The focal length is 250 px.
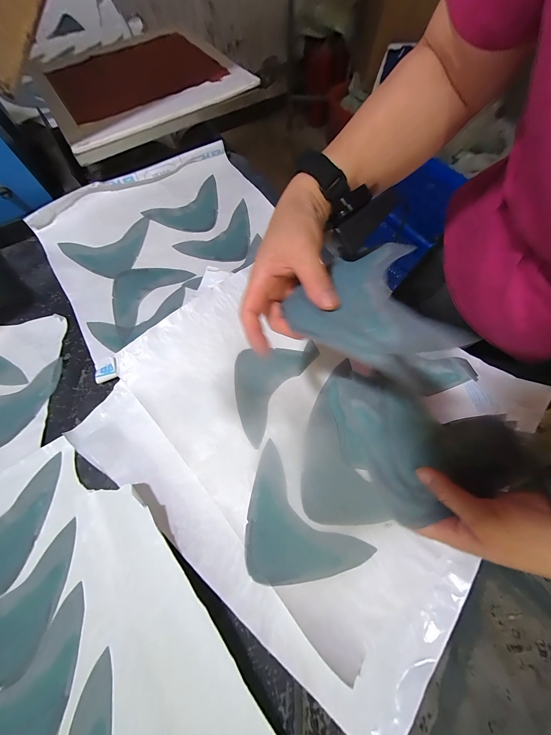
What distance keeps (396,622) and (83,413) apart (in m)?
0.478

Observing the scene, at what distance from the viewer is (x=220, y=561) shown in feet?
0.981

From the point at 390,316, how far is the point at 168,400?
1.047 feet

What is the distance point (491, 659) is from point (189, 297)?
604 mm

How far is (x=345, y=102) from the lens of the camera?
140.7 cm

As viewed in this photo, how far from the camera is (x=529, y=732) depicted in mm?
241

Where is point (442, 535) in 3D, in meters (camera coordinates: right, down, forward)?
(0.158, 0.159, 0.238)

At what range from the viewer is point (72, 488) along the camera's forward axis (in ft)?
1.103

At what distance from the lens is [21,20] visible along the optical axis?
1.028 feet

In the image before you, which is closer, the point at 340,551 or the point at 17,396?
the point at 340,551

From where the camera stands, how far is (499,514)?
0.211m

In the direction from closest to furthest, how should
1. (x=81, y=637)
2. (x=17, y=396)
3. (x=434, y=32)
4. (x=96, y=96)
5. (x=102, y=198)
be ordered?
(x=434, y=32) < (x=81, y=637) < (x=17, y=396) < (x=102, y=198) < (x=96, y=96)

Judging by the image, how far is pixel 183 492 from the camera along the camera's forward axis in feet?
1.074

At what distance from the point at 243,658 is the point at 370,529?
193 mm

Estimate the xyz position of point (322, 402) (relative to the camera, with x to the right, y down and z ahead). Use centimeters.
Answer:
(6.9, 5.2, 37.0)

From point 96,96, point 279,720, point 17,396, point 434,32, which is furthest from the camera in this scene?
point 96,96

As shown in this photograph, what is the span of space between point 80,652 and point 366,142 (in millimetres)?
604

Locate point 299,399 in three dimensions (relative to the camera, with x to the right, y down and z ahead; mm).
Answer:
(36, 47, 379)

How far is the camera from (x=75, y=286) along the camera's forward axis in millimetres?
462

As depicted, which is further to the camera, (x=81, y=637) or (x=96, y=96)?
(x=96, y=96)

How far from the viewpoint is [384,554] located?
293mm

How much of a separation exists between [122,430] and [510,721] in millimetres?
529

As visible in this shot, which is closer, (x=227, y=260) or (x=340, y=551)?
(x=340, y=551)
